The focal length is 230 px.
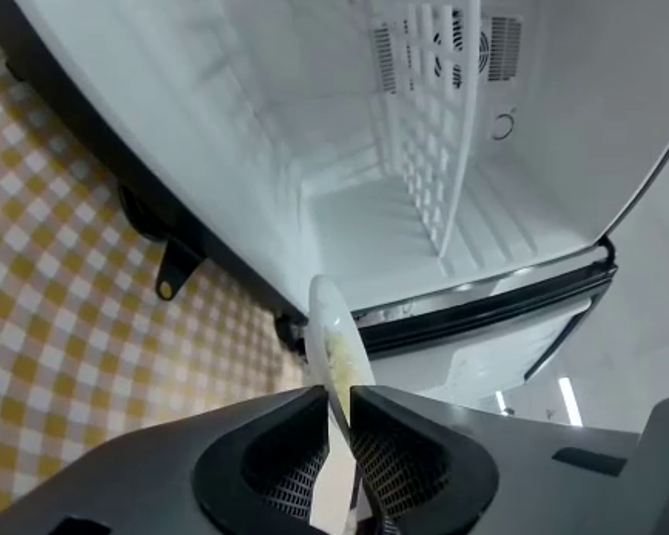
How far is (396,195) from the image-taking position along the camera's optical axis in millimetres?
340

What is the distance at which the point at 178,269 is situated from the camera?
13.2 cm

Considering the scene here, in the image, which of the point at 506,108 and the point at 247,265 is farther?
the point at 506,108

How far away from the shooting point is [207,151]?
0.130 m

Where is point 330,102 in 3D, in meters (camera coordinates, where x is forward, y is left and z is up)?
(0.259, 0.004, 0.208)

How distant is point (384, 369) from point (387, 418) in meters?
0.214

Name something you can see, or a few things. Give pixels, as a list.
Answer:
- plate [333,335]
- wire shelf [429,48]

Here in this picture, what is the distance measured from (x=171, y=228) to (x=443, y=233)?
0.820 ft

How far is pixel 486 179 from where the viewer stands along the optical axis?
317 mm

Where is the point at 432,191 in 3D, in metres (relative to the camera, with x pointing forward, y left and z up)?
(0.239, -0.107, 0.083)

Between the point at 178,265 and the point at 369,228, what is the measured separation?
9.72 inches

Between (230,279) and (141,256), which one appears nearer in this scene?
(141,256)

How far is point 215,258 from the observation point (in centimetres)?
15.7

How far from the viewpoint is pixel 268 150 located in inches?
9.56

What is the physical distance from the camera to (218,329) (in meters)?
0.187

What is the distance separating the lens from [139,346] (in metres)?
0.111

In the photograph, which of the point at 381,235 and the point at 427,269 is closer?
the point at 427,269

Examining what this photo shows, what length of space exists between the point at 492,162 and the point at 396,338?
0.329m
